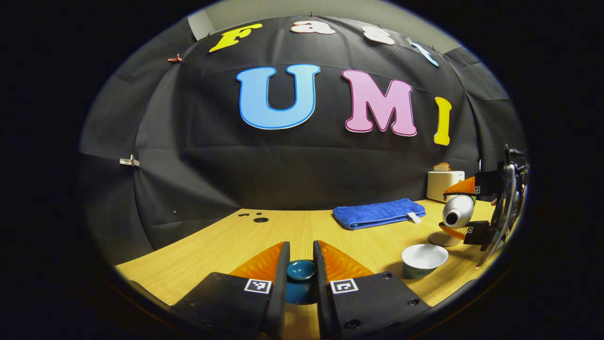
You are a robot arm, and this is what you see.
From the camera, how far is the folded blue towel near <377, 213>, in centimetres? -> 47 centimetres
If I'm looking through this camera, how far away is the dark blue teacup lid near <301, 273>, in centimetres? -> 9 centimetres
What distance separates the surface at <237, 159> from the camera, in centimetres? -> 57 centimetres
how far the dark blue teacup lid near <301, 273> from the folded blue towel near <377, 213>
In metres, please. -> 0.48 metres
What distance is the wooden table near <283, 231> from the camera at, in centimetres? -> 42 centimetres
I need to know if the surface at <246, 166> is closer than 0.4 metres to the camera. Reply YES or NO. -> NO
